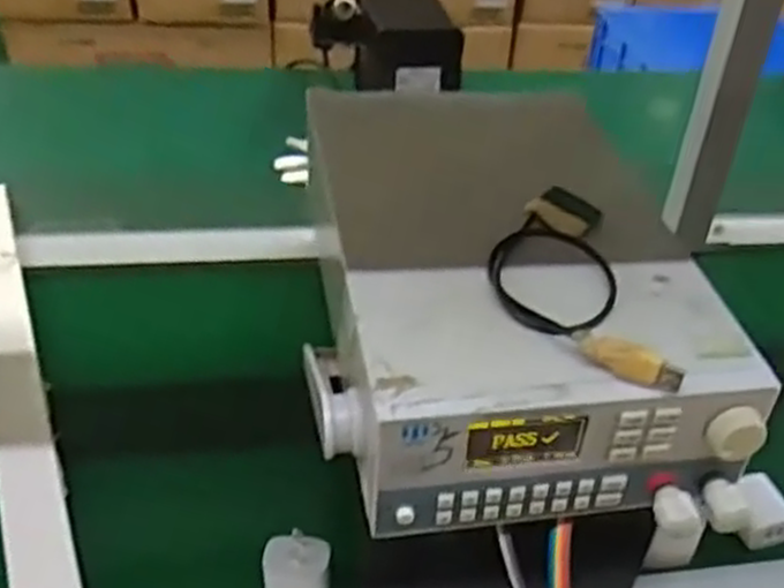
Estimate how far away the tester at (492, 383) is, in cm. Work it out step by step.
Endpoints: (306, 377), (777, 377)
Real size ≈ 30.4 cm
Size in the image = 777 − 306 = 471 px
Focal length ≈ 900 px
Distance from the camera = focal length × real size ÷ size in the image = 900 × 30.4 ÷ 471 = 58.1 cm
